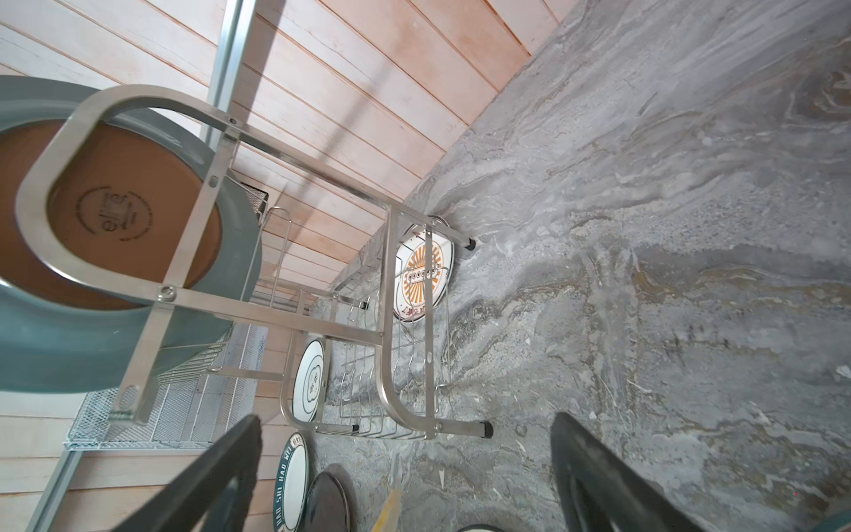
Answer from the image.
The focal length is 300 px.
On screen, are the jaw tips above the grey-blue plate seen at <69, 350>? No.
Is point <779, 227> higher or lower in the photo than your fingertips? Higher.
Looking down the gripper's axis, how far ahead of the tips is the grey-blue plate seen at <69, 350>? 81 millimetres.
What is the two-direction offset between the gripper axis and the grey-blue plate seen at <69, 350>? 205 millimetres left / 42 millimetres down.
